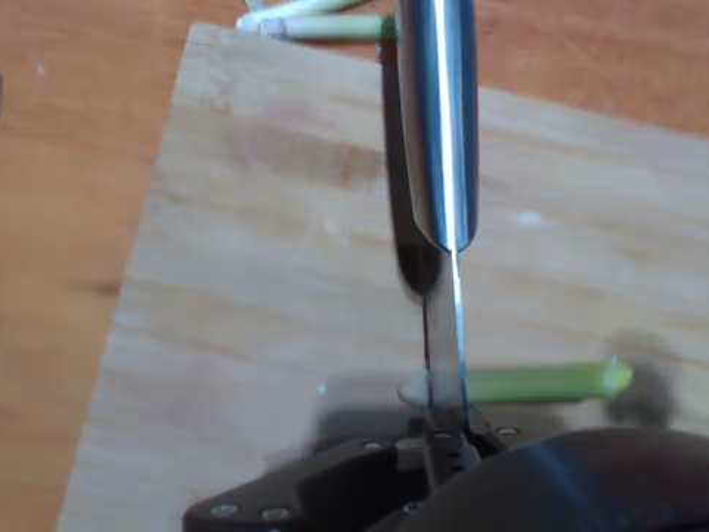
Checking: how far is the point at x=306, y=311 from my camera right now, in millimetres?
approx. 230 mm
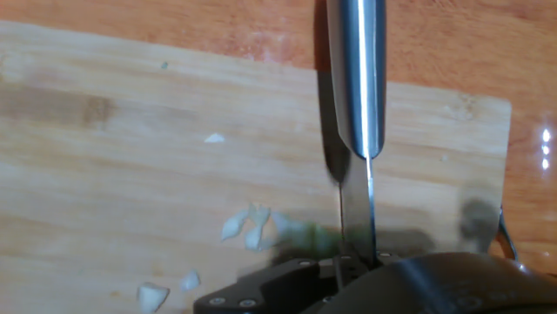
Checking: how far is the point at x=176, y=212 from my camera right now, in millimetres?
approx. 234 mm
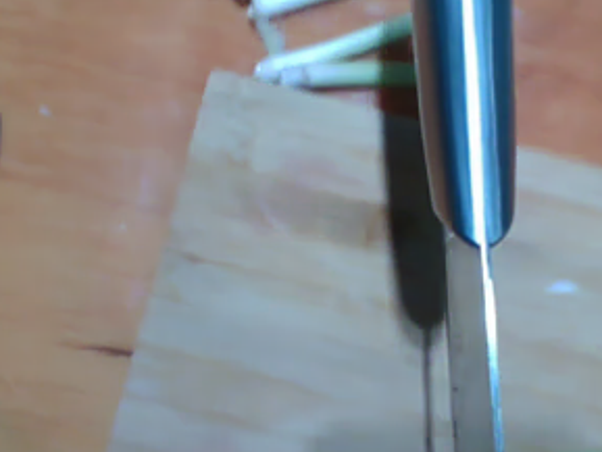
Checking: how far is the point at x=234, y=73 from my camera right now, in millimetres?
approx. 372 mm
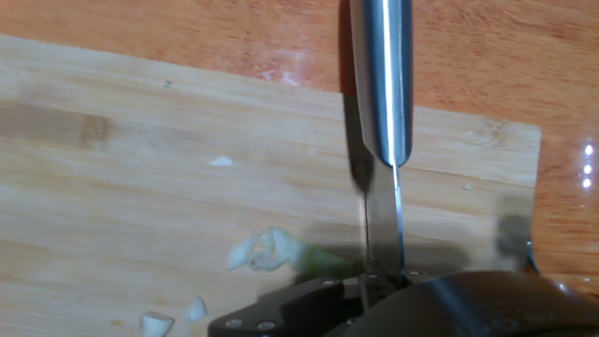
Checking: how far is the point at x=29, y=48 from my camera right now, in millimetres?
approx. 238 mm
